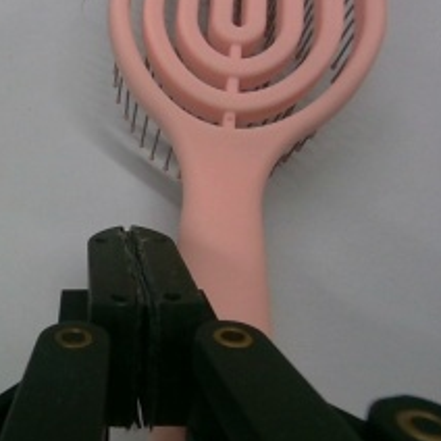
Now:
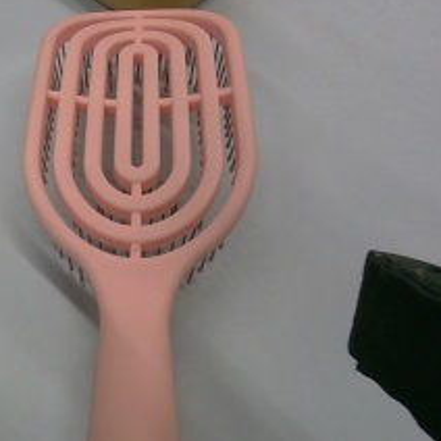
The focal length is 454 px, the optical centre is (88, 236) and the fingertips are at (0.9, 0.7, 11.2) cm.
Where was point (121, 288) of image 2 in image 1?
[211, 156]
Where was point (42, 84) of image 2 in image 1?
out of view
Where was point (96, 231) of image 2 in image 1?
[187, 94]
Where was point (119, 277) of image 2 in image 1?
[209, 145]
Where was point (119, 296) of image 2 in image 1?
[208, 164]
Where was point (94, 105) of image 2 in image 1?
out of view
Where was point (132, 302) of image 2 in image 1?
[225, 172]
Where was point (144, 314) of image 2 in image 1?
[240, 184]
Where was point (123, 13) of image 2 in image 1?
out of view
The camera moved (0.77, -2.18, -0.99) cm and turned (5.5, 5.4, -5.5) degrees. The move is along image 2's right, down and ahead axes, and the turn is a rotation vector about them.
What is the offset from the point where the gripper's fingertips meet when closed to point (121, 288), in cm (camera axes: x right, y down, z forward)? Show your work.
Match in image 1: (211, 156)
Lens distortion: small
Corrected for the turn = (211, 156) rotated by (-5.5, -5.4, 5.5) degrees = (170, 211)
Disparity in y = 211 - 288 = -77 px
Pixels from centre = 211 - 236 = -25 px
Depth = (focal length * move down - pixels from centre * move ahead) / disparity = (454 * (-2.18) - (-25) * (-0.99)) / (-77) = (-989.72 - 24.75) / (-77) = -1014.47 / (-77) = 13.2 cm
Right of the camera = (x - centre x) * depth / focal length = (121 - 88) * 13.2 / 454 = 1.0 cm
Down from the camera = (y - centre y) * depth / focal length = (288 - 236) * 13.2 / 454 = 1.5 cm
From the fingertips = (right, down, depth) - fingertips = (1.0, 1.5, 13.2) - (0.9, 0.7, 11.2) = (0.1, 0.8, 2.0) cm
Between the fingers? no
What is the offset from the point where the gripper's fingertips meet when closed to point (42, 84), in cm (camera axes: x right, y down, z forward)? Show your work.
Match in image 1: out of view, so can't triangulate
Depth by eye: about 15.7 cm
Right of the camera = (x - centre x) * depth / focal length = (42 - 88) * 15.7 / 454 = -1.6 cm
Down from the camera = (y - centre y) * depth / focal length = (84 - 236) * 15.7 / 454 = -5.3 cm
From the fingertips = (right, down, depth) - fingertips = (-1.6, -5.3, 15.7) - (0.9, 0.7, 11.2) = (-2.5, -6.0, 4.5) cm
Between the fingers? no
